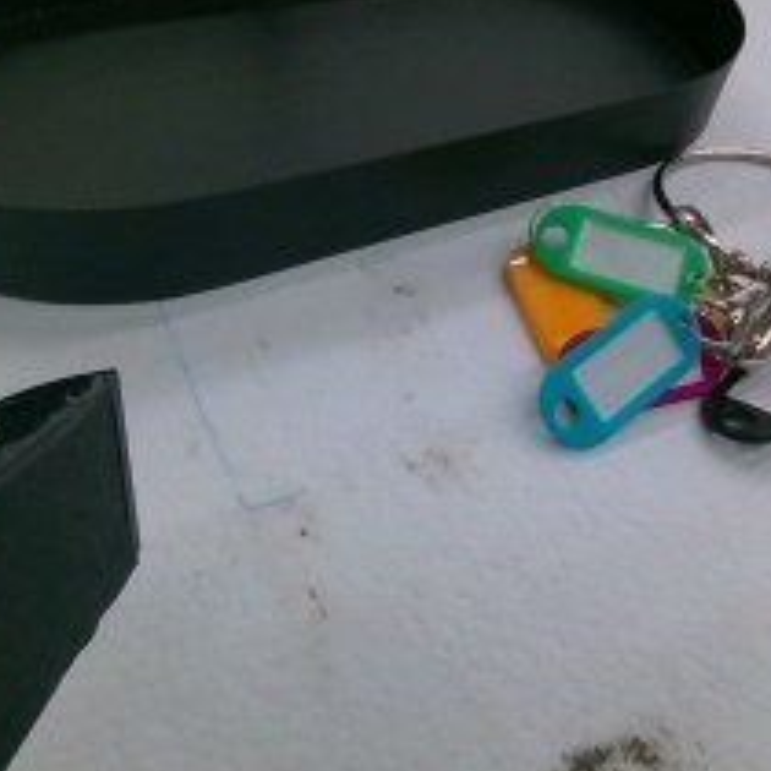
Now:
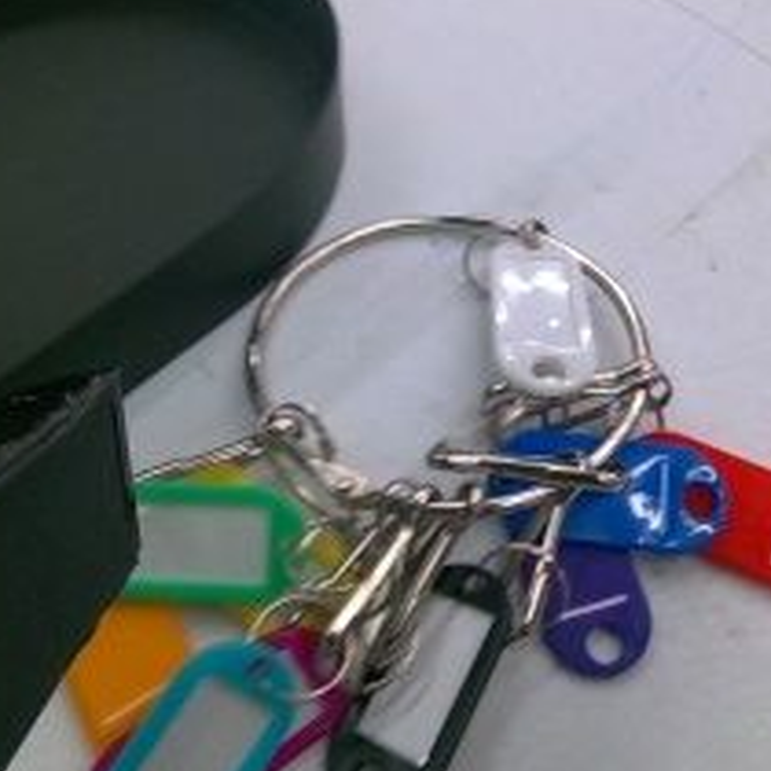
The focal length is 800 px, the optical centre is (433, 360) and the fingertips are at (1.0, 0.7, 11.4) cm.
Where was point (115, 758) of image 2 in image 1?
[572, 350]
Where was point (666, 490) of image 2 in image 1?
out of view
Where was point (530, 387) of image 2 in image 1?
out of view
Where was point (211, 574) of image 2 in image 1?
[639, 281]
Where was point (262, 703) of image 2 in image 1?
[678, 343]
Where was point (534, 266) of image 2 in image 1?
out of view
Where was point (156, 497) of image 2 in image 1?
[611, 222]
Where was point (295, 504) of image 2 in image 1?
[704, 252]
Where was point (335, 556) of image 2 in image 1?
[719, 296]
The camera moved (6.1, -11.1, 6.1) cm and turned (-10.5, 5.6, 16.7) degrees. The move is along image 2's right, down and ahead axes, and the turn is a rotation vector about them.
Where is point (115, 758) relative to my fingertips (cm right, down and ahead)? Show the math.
In image 1: (572, 350)
Lens distortion: small
With the camera's turn undone = (572, 350) rotated by (10.5, -5.6, -16.7) degrees = (465, 175)
Disparity in y = 175 - 758 = -583 px
Pixels from centre = 175 - 360 = -185 px
Depth = (focal length * move down - pixels from centre * move ahead) / disparity = (800 * (-11.1) - (-185) * 6.1) / (-583) = (-8880 - (-1128.5)) / (-583) = -7751.5 / (-583) = 13.3 cm
Right of the camera = (x - centre x) * depth / focal length = (115 - 433) * 13.3 / 800 = -5.3 cm
Down from the camera = (y - centre y) * depth / focal length = (758 - 360) * 13.3 / 800 = 6.6 cm
Offset = (right, down, depth) - fingertips = (-5.3, 6.6, 13.3) - (1.0, 0.7, 11.4) = (-6.3, 5.9, 1.9) cm
Between the fingers? no
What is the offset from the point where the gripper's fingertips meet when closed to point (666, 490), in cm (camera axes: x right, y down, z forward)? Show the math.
In image 1: out of view, so can't triangulate
Estimated depth ≈ 15.9 cm
Right of the camera = (x - centre x) * depth / focal length = (666 - 433) * 15.9 / 800 = 4.6 cm
Down from the camera = (y - centre y) * depth / focal length = (490 - 360) * 15.9 / 800 = 2.6 cm
Offset = (right, down, depth) - fingertips = (4.6, 2.6, 15.9) - (1.0, 0.7, 11.4) = (3.6, 1.9, 4.5) cm
Between the fingers? no
